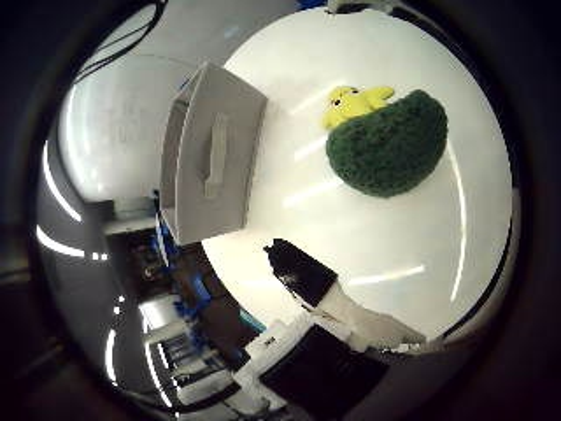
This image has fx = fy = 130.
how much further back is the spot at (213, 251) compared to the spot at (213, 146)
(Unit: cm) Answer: 26.0
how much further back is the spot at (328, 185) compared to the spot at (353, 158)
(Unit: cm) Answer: 10.3
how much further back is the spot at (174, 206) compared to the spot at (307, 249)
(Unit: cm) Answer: 11.8
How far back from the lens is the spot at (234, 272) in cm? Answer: 37.4
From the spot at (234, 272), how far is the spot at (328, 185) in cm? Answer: 37.3
